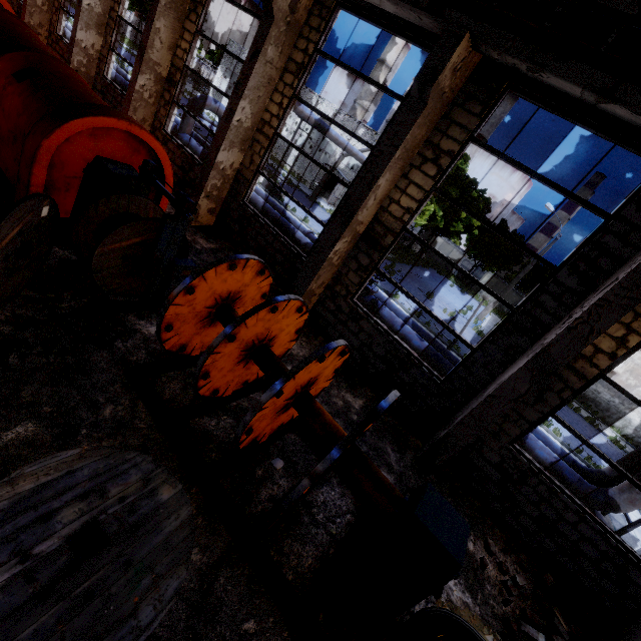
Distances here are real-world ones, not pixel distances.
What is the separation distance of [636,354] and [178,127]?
1236 inches

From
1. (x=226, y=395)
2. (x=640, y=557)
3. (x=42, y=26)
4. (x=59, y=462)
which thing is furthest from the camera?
(x=42, y=26)

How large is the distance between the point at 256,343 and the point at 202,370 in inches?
31.8

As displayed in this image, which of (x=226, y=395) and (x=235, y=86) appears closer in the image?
(x=226, y=395)

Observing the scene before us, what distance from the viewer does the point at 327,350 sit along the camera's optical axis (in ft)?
12.3

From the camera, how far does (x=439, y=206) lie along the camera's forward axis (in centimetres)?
2828

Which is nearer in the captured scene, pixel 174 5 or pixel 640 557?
pixel 640 557

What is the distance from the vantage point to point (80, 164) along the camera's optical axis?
19.5ft

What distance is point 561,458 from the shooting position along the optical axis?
31.2 ft

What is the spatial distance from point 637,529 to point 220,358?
639 inches

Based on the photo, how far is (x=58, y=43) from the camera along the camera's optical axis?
13750 mm

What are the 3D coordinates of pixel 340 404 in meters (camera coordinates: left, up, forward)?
(-0.41, -1.77, 6.78)

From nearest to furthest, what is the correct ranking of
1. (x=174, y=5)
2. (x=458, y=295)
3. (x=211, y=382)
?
(x=211, y=382) < (x=174, y=5) < (x=458, y=295)

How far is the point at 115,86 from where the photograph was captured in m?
12.0

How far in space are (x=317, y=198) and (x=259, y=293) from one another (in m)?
29.4

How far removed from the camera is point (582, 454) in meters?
14.8

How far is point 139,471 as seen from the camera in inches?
117

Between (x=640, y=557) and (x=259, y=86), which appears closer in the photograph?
(x=640, y=557)

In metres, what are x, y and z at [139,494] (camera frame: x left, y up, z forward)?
(1.60, -1.53, 2.83)

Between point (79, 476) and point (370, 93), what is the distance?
6059 centimetres

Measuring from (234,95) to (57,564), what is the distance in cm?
939

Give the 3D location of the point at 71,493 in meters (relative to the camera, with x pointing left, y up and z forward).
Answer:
(2.00, -1.39, 2.57)

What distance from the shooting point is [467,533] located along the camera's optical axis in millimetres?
3516
